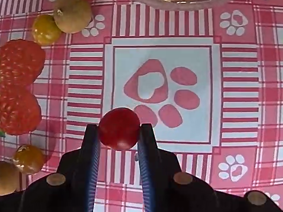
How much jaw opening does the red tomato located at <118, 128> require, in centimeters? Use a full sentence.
The red tomato located at <118, 128> has a width of 1.9 cm.
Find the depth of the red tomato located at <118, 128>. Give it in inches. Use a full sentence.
In camera coordinates, the red tomato located at <118, 128> has a depth of 4.3 in.
